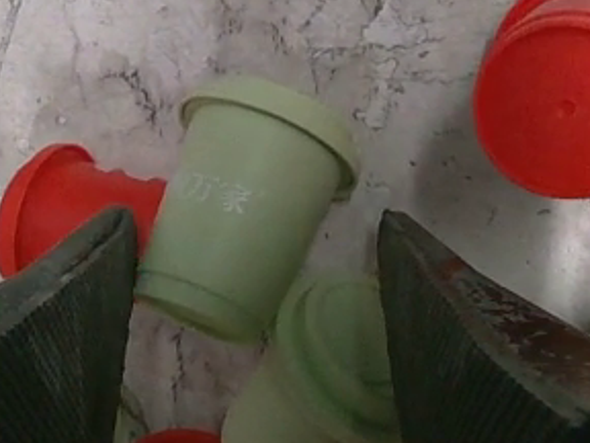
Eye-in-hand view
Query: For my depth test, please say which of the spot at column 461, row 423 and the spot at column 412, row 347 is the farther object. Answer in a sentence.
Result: The spot at column 412, row 347 is deeper.
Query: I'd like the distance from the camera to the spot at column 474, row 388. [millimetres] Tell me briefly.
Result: 85 mm, roughly.
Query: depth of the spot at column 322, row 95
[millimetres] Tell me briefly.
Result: About 164 mm from the camera.
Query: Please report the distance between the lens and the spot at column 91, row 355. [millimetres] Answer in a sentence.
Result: That's 116 mm.
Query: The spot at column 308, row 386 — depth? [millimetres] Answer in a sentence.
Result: Its depth is about 140 mm.
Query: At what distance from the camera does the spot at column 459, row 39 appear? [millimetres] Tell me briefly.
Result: 149 mm, roughly.
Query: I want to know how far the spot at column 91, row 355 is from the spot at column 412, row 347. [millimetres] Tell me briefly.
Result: Estimated: 46 mm.
